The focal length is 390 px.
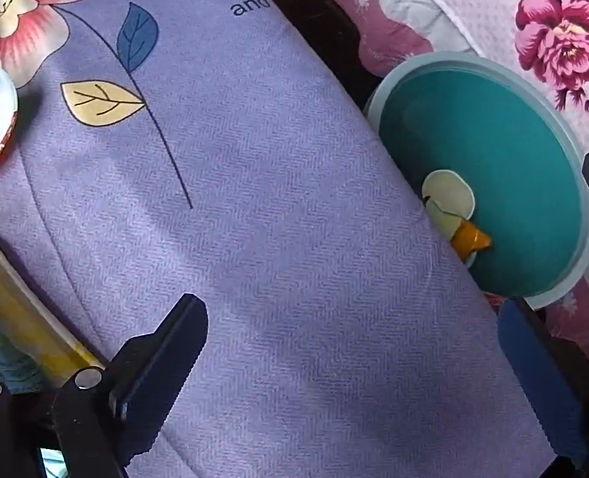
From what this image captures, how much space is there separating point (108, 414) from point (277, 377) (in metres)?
0.097

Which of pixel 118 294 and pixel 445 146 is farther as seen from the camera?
pixel 445 146

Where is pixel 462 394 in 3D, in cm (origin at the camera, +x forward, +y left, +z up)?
(16.8, -8.0, -7.9)

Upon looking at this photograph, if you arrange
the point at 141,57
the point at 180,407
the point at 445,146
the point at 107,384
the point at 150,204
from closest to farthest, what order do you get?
1. the point at 107,384
2. the point at 180,407
3. the point at 150,204
4. the point at 141,57
5. the point at 445,146

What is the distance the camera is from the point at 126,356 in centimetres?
8.7

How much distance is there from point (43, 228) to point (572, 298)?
635 millimetres

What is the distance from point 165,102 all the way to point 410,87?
0.215m

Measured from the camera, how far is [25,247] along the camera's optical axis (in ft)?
0.520

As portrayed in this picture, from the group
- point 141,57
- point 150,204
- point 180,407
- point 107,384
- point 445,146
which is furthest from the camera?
point 445,146

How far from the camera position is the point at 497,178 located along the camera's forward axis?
404mm

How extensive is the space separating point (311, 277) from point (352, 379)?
0.050 m

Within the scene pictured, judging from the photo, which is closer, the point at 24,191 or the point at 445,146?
the point at 24,191

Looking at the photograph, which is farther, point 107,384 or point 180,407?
point 180,407

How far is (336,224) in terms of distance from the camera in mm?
183

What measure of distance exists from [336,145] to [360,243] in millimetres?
53

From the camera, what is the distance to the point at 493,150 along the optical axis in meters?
0.384

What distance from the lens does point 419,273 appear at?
18.1 centimetres

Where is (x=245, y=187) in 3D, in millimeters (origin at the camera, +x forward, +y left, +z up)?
(183, 23, 24)

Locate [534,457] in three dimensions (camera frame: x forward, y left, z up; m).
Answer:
(0.161, -0.127, -0.128)

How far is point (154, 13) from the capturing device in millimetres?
204

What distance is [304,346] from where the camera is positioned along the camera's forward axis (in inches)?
6.54

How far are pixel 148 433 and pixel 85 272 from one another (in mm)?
106

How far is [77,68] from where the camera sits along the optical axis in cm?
18.6
